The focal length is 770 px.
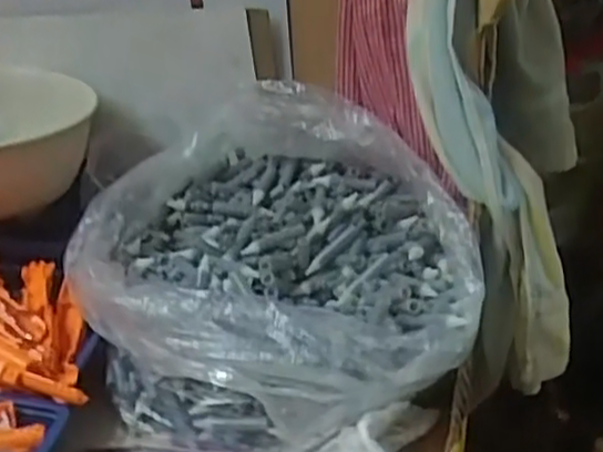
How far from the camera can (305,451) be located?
0.46 metres

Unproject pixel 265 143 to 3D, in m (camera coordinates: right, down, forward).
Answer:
(-0.029, -0.067, 0.645)

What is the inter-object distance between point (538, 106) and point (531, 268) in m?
0.15

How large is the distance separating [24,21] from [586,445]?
604 millimetres

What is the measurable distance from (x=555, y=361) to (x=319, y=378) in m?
0.21

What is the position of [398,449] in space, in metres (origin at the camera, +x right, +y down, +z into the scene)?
(0.063, 0.144, 0.490)

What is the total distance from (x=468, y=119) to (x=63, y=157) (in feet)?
1.08

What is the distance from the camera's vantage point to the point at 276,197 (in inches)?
24.40

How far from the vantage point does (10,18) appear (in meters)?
0.72

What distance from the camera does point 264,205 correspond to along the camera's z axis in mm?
611

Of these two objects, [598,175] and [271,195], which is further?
[598,175]

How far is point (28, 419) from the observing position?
0.47m

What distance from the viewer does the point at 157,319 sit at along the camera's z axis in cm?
48.2

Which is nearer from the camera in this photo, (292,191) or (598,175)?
(292,191)

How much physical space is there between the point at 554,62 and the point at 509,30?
0.12 meters

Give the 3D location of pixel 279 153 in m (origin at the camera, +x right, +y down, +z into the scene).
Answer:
(-0.017, -0.059, 0.645)

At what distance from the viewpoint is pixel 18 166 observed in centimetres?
61.6

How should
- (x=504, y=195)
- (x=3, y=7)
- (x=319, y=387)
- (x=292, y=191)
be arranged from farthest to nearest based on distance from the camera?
(x=3, y=7)
(x=292, y=191)
(x=504, y=195)
(x=319, y=387)

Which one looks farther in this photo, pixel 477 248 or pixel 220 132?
pixel 220 132

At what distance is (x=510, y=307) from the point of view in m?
0.56

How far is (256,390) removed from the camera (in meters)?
0.46

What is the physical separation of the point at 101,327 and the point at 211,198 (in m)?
0.16

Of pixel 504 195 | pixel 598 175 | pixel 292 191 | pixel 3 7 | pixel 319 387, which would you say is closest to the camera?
pixel 319 387
